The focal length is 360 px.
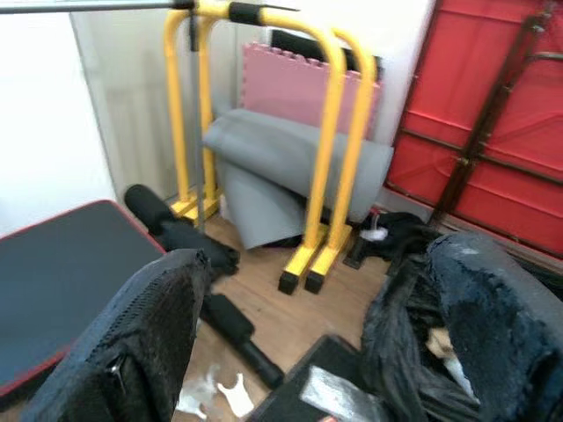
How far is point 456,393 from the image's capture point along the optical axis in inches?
26.78

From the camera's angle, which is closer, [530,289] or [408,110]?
[530,289]

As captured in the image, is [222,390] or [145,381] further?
[222,390]

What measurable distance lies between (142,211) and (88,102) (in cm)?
47.8

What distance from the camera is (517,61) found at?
0.857 meters

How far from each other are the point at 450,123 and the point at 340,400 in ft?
2.634

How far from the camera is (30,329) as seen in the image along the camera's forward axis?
41.8 cm

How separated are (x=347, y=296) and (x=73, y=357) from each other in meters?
1.103

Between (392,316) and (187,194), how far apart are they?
0.862 metres

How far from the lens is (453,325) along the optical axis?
88 millimetres

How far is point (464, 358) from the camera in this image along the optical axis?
3.31 inches

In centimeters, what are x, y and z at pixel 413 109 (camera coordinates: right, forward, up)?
(40.3, 107.8, 28.9)

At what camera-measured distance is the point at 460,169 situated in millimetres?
1017

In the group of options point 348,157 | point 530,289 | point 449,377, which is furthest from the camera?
point 348,157

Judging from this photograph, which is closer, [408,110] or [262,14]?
[262,14]

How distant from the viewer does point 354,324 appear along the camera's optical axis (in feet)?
3.352

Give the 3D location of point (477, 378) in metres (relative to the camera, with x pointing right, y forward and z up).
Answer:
(0.044, 0.079, -0.039)

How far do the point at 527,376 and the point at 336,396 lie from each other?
2.895 ft

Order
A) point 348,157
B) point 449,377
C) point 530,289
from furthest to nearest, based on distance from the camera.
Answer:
1. point 348,157
2. point 449,377
3. point 530,289

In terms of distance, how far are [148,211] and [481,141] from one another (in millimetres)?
881

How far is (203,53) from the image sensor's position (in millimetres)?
1034

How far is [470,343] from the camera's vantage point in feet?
0.267

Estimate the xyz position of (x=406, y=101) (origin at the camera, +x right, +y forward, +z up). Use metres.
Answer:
(0.379, 1.071, 0.310)
